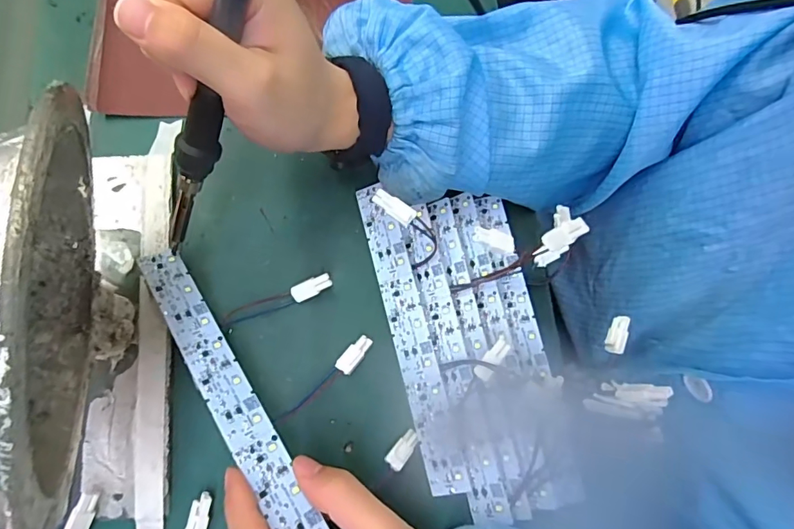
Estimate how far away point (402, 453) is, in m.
0.278
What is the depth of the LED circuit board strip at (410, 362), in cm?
29.8
